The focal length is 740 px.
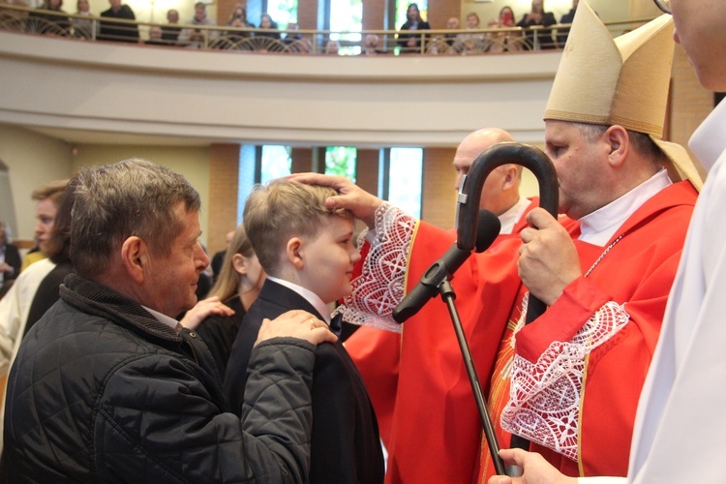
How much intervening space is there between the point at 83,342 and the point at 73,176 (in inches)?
21.4

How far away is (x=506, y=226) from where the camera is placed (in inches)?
138

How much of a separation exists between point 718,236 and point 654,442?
24 centimetres

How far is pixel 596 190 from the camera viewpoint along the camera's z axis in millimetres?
2062

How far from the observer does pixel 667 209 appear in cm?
196

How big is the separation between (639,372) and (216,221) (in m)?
13.9

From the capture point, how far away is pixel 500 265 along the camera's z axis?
7.72 ft

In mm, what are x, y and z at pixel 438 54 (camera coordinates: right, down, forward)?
(1264, -3156, 12539)

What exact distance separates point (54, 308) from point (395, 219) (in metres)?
1.09

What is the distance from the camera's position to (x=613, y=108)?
209cm

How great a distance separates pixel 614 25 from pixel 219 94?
667cm

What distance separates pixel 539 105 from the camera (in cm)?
1185

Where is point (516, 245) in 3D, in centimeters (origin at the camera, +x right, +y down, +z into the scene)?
(51, 1, 247)

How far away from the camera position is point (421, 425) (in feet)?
7.20

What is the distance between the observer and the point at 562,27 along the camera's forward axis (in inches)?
476

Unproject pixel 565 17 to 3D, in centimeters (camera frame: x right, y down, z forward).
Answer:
(348, -385, 1278)

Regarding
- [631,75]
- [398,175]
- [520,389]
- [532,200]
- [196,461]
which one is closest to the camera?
[196,461]

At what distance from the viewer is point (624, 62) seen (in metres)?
2.15

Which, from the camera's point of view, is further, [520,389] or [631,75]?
[631,75]

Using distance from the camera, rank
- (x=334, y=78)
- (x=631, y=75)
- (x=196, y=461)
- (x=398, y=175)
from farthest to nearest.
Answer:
(x=398, y=175) > (x=334, y=78) > (x=631, y=75) > (x=196, y=461)

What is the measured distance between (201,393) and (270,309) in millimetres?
542

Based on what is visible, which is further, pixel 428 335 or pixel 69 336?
pixel 428 335
